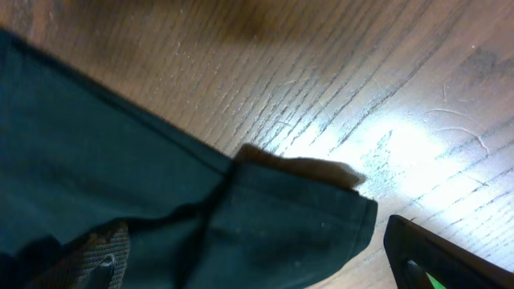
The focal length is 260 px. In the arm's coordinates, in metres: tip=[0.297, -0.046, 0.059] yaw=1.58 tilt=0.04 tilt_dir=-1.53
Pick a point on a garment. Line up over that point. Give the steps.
Garment: pixel (239, 225)
Going straight down, the gripper lands at: (260, 149)
Offset right in the image ~ -0.012 m
Offset up in the image ~ -0.050 m
Image right, in the arm's axes = (cos(yaw), sin(yaw)) = (cos(1.58), sin(1.58)) = (-0.009, 1.000)
Image up, in the arm's axes = (-sin(yaw), cos(yaw)) = (-1.000, -0.009)
Move = offset right * image right + offset up * image up = -0.012 * (-0.009, 1.000) + (-0.050) * (-1.000, -0.009) = (0.050, -0.012) m
Target = tip + move = (0.297, -0.046) + (0.050, -0.012) = (0.347, -0.058) m
Length of the move = sqrt(0.050**2 + (-0.012)**2) = 0.051 m
Lined up before moving (within 0.02 m)? 0.051 >= 0.02, so no
